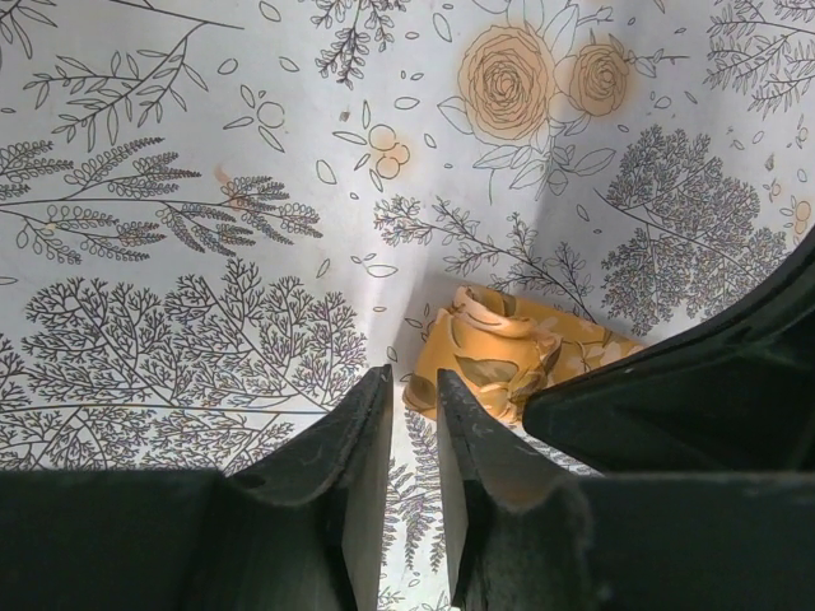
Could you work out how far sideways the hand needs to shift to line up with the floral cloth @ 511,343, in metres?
right by 0.03 m
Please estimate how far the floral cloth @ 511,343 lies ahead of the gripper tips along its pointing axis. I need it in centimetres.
~3 cm
